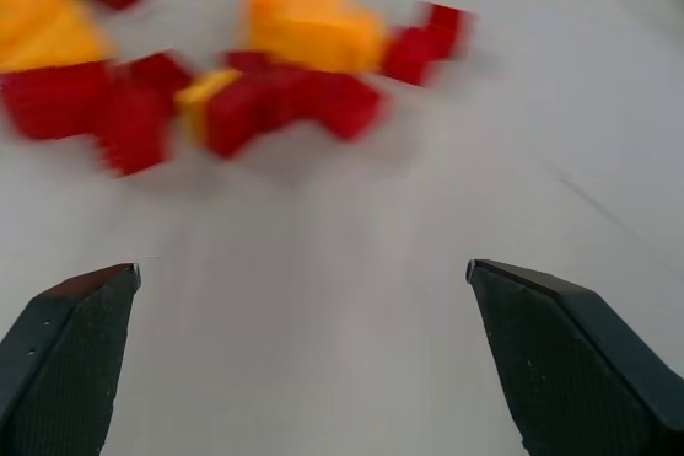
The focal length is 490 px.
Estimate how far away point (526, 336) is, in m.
0.081
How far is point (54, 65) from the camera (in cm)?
24.3
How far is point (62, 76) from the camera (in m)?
0.238
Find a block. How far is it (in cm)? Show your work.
Location: (49, 103)
Edges: (5, 109), (104, 95)
Size in the image = sqrt((104 - 5)**2 + (109 - 95)**2) = 100 px
Actual size ~ 4.6 cm
Depth = focal length * actual size / size in the image = 490 * 4.6 / 100 = 22.5 cm
